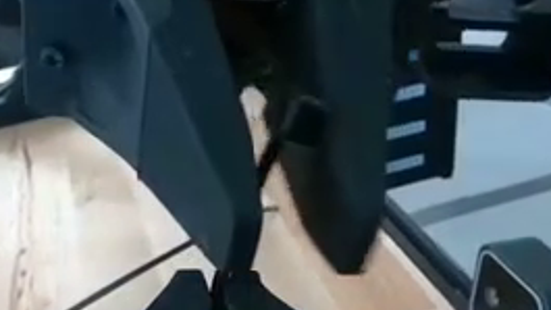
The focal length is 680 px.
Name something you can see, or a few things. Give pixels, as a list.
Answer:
- thin black ziptie strand (75,308)

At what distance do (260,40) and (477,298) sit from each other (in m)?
0.221

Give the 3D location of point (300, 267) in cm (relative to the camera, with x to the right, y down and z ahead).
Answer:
(1.3, 6.7, 41.0)

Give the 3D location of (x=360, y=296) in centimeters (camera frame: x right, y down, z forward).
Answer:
(4.5, 7.8, 38.3)

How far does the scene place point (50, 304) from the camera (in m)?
0.391

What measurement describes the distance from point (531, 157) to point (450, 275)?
6.349 ft

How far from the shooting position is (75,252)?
1.441 ft

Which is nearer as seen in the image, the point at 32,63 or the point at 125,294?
the point at 32,63

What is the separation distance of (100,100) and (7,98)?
0.543 metres

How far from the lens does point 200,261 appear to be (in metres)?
0.420

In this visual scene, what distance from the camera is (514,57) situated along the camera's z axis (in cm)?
18.6

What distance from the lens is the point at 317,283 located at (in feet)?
1.298

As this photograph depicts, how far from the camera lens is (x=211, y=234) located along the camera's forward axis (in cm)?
9.5

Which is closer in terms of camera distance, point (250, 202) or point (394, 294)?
point (250, 202)

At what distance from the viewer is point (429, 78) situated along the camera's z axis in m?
0.181

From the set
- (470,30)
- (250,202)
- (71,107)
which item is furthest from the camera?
(470,30)

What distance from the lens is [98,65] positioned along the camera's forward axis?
5.41 inches

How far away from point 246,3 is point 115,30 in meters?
0.039
